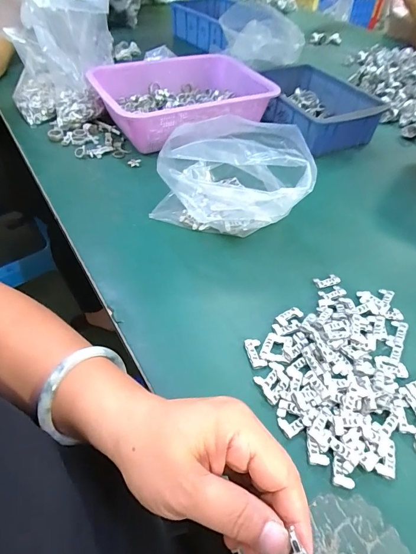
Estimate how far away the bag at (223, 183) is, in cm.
44.9
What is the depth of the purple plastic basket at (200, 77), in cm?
64.9
